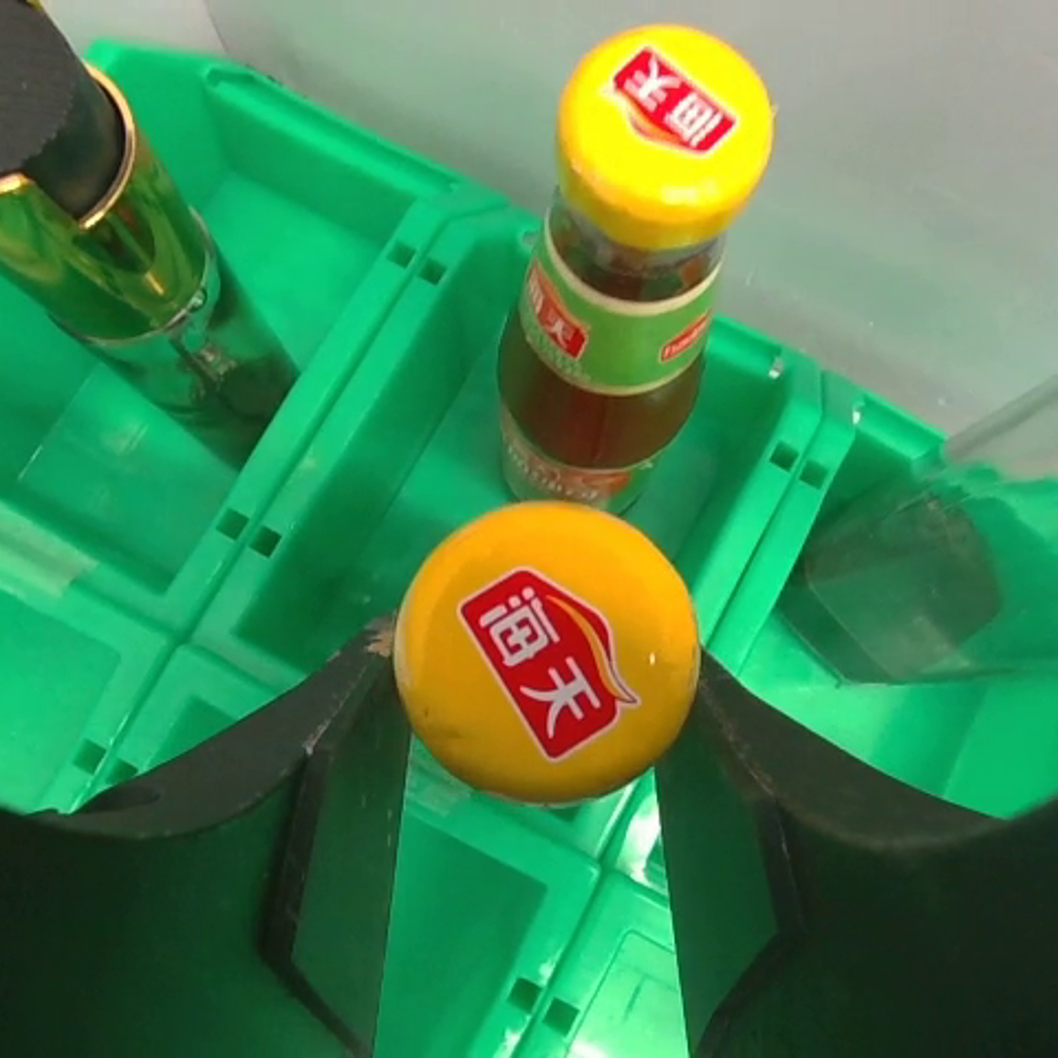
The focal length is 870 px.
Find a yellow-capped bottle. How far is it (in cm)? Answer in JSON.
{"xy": [666, 111], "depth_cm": 12.7}
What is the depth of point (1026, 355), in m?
0.263
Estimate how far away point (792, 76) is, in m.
0.218
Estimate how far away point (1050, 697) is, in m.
0.269
